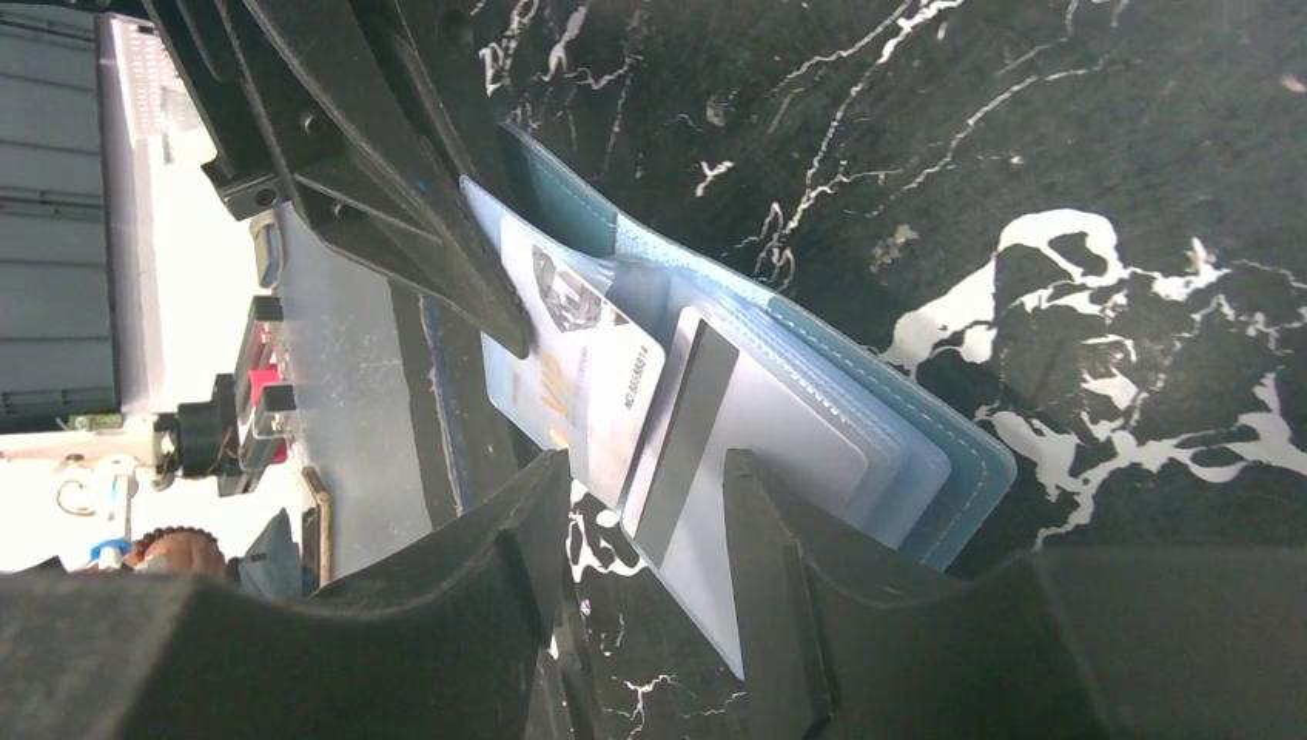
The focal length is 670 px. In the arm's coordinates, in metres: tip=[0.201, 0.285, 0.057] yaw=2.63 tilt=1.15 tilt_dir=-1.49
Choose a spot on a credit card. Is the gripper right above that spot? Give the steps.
Credit card: pixel (574, 393)
Going straight down, the gripper lands at: (693, 456)
Gap right in the picture ≈ -0.036 m
Gap up in the picture ≈ 0.014 m
Picture right, in the arm's axes = (cos(yaw), sin(yaw)) = (cos(2.63), sin(2.63)) = (-0.872, 0.490)
Picture up, in the arm's axes = (-sin(yaw), cos(yaw)) = (-0.490, -0.872)
Move = gap right × picture right + gap up × picture up = -0.036 × (-0.872, 0.490) + 0.014 × (-0.490, -0.872) = (0.025, -0.030) m
New position = tip + move = (0.201, 0.285) + (0.025, -0.030) = (0.226, 0.255) m
Distance to move = √(0.025² + (-0.030)²) = 0.039 m
Lined up (within 0.02 m)? 0.039 ≥ 0.02, so no
